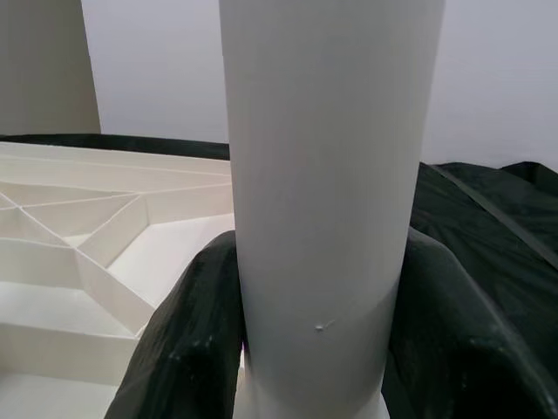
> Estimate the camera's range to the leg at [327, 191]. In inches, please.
approximately 2.2 in
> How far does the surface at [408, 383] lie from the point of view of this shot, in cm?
approximately 6.6 cm
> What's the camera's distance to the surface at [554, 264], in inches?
approximately 12.4 in
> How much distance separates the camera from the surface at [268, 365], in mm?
approximately 73 mm
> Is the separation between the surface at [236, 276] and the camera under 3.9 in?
yes
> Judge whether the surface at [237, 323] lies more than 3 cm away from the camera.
yes
